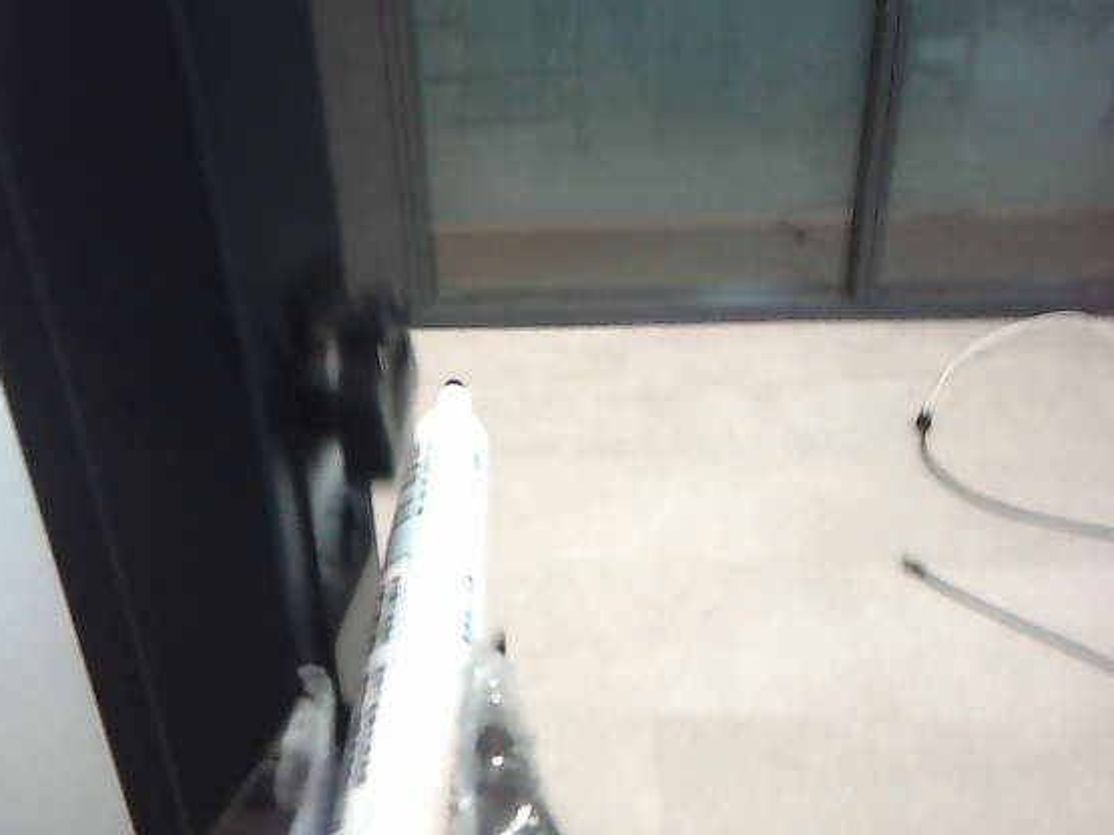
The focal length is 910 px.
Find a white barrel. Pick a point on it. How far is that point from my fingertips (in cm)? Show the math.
Where the fingertips would meet: pixel (397, 705), depth ≈ 9.6 cm
White barrel: pixel (398, 769), depth ≈ 9.8 cm
Ahead = object depth - fingertip depth = 9.8 - 9.6 = 0.2 cm
Right of the fingertips ≈ 0.0 cm
Down from the fingertips ≈ 0.8 cm
Distance = sqrt(ahead^2 + right^2 + down^2) = sqrt(0.2^2 + 0.0^2 + 0.8^2) = 0.8 cm
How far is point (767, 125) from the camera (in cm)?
200.6
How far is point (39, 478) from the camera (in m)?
0.11
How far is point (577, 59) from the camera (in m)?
1.98
